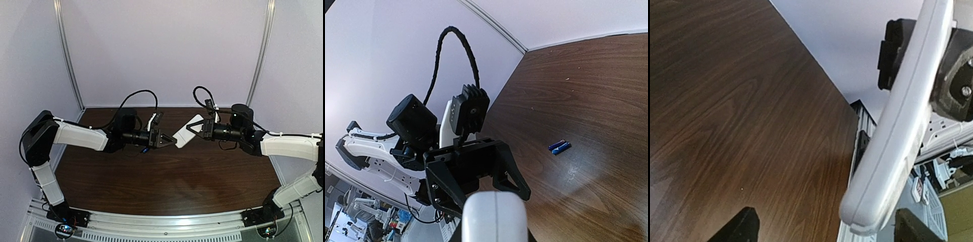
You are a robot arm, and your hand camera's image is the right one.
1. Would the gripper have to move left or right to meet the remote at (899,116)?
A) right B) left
A
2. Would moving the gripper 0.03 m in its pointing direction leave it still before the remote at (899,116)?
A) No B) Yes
A
